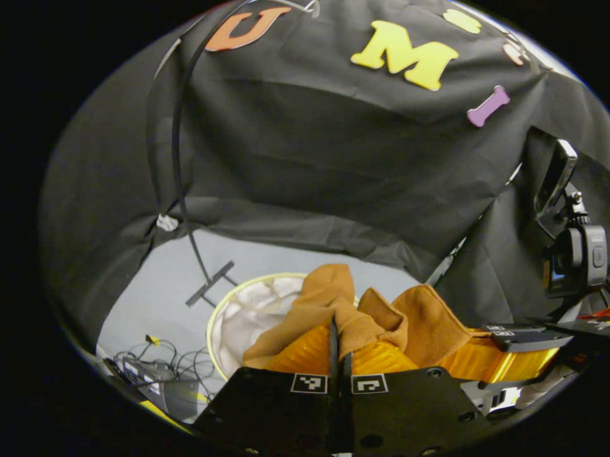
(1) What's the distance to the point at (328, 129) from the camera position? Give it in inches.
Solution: 23.6 inches.
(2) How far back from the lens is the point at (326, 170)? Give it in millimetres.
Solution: 717 millimetres.
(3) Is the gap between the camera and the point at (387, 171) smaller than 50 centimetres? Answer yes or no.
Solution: No.
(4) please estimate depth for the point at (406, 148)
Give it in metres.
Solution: 0.608 metres.
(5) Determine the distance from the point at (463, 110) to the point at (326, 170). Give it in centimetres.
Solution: 59.8 centimetres.
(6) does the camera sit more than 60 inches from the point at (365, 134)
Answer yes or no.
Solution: No.
